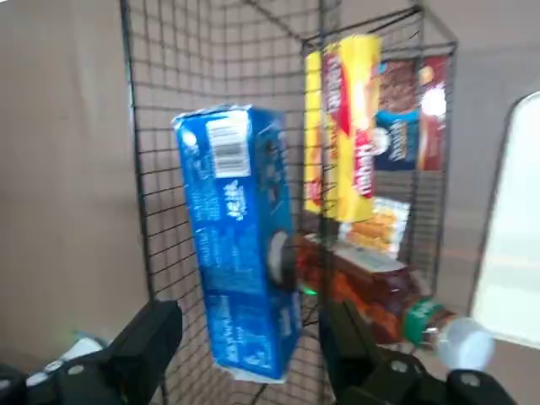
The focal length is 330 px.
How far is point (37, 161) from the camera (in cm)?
92.7
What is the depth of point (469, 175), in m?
0.501
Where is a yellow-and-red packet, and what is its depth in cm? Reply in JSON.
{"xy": [351, 61], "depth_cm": 33.5}
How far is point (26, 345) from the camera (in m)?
1.157
